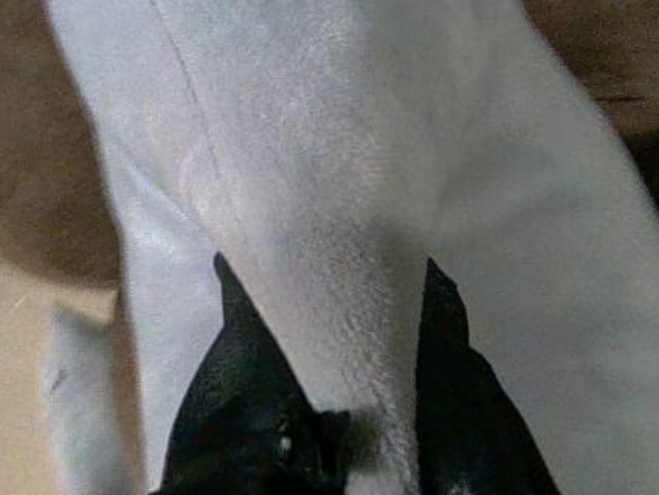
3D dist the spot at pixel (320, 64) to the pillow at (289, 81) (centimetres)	0.4
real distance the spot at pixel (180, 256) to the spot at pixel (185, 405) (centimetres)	4.4
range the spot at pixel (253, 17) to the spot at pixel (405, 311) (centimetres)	3.7
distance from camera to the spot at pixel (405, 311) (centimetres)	6.3
